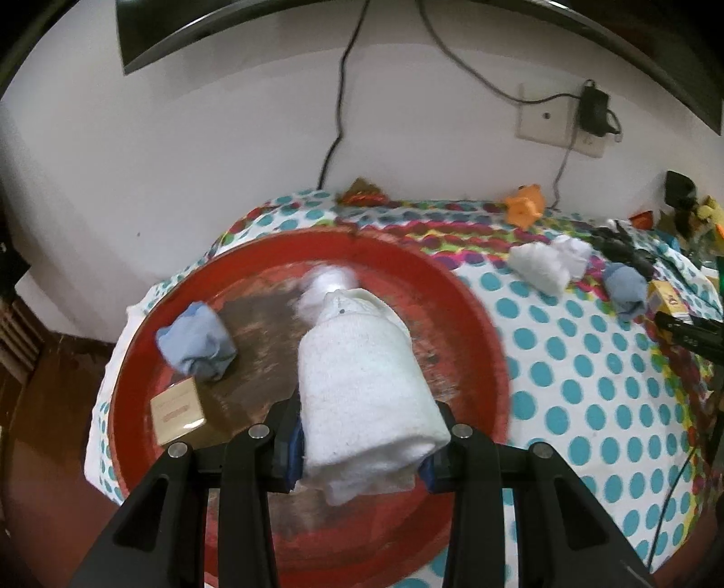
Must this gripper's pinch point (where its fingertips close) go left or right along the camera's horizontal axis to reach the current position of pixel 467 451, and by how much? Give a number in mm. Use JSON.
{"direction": "right", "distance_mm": 31}

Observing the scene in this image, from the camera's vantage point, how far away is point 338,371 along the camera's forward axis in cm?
8.5

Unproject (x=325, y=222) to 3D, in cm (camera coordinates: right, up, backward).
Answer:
(-4.4, 10.3, -32.9)

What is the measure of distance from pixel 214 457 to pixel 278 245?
0.26 metres

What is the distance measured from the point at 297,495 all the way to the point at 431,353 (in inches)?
5.84

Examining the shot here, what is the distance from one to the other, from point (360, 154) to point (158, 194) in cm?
38.9

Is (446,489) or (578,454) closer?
(446,489)

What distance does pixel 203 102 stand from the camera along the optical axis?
0.926 feet

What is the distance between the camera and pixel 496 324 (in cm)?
23.2

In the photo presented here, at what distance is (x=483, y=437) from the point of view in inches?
2.88

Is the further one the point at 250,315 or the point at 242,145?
the point at 242,145

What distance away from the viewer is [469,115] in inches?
11.42

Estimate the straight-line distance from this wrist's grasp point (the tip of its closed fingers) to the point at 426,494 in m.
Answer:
0.10

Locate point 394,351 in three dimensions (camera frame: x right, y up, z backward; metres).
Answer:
(0.011, -0.015, -0.089)

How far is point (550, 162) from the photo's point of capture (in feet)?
1.02

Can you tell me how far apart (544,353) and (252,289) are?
0.982ft

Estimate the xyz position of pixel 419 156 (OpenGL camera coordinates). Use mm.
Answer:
(83, 213, -348)

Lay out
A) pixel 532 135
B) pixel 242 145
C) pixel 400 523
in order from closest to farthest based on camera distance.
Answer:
pixel 400 523 → pixel 532 135 → pixel 242 145

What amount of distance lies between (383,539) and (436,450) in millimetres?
115

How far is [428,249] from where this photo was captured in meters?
0.31

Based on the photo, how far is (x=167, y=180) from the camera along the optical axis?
0.38 meters

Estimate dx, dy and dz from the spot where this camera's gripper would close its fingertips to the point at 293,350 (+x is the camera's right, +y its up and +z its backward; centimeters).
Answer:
(-5.7, -0.3, -10.1)

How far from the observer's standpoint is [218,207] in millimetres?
425

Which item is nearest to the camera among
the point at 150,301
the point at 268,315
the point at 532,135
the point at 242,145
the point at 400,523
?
the point at 400,523

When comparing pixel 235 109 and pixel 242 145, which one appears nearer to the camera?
pixel 235 109

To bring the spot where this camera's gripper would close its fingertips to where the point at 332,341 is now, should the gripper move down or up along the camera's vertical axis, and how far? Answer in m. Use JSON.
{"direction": "up", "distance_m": 0.023}

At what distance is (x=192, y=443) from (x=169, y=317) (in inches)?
5.95
